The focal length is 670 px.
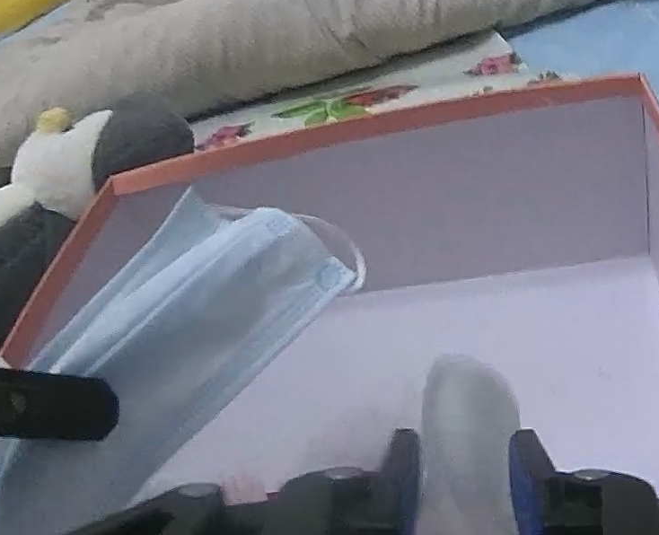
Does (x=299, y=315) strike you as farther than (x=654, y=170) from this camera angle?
No

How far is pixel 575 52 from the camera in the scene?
541 millimetres

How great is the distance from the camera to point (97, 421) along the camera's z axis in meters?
0.181

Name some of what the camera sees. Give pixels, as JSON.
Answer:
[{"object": "clear plastic packet", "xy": [468, 430]}]

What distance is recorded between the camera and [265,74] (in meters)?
0.619

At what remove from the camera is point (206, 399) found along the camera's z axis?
0.217m

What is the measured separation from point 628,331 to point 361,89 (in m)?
0.372

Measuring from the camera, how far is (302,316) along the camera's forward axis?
0.232 metres

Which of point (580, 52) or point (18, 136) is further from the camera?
point (18, 136)

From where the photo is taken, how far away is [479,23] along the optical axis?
1.951 feet

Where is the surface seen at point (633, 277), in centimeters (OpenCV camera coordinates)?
(16.6, 0.5, 33.9)

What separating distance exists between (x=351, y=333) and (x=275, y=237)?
16.5cm

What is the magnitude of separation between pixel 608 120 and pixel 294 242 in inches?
6.79

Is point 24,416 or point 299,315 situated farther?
point 299,315

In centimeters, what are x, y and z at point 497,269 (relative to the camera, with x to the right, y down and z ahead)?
(9.6, 0.1, 37.4)

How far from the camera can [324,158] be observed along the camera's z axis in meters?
0.348

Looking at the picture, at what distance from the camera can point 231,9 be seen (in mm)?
619

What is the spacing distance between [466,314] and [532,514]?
0.902 feet
